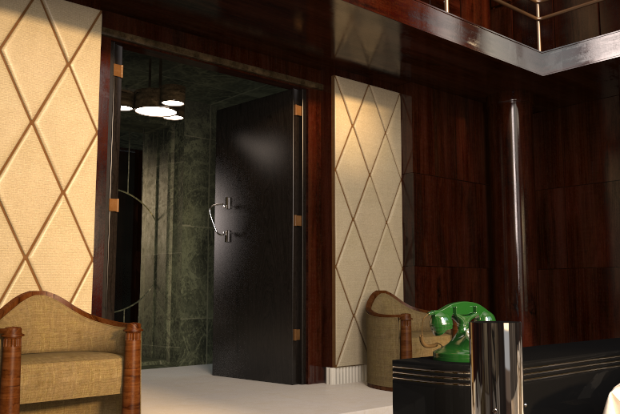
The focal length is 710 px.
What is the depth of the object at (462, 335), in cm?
162.9
